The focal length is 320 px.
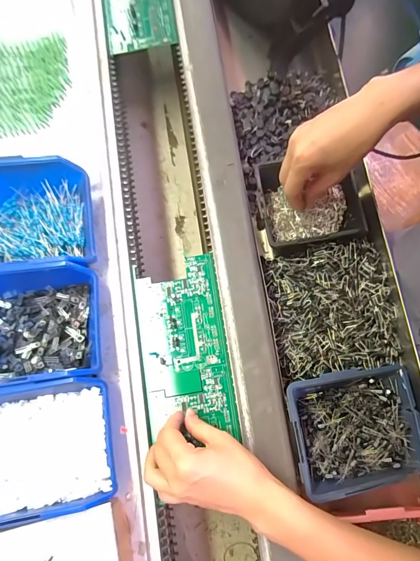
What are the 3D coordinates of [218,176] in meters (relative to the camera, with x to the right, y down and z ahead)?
(0.016, -0.111, 0.422)

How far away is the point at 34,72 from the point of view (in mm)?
501

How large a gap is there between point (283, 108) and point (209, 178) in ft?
0.54

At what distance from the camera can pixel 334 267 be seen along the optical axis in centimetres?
38.7

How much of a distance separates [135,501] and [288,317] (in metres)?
0.26

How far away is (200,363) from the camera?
13.68 inches

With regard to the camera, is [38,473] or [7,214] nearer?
[38,473]

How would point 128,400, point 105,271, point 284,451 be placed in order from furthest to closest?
point 105,271 → point 128,400 → point 284,451

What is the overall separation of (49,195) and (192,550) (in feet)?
1.52

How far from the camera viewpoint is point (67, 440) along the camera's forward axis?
0.30 meters

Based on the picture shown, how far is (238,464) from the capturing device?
24.8cm

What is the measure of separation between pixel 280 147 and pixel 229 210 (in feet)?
0.50

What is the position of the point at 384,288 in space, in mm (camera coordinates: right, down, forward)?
(210, 16, 366)

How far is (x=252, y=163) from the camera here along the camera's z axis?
0.48 m

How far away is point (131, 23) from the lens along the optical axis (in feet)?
1.79

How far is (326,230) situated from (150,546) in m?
0.41

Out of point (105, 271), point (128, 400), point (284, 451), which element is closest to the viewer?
point (284, 451)

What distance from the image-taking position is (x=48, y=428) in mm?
308

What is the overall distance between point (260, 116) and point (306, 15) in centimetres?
17.5

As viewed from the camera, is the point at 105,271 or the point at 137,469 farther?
the point at 105,271

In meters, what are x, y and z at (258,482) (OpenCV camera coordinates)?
(0.042, 0.174, 0.236)

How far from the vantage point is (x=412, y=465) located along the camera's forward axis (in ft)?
0.94

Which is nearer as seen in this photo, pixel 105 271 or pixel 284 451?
pixel 284 451
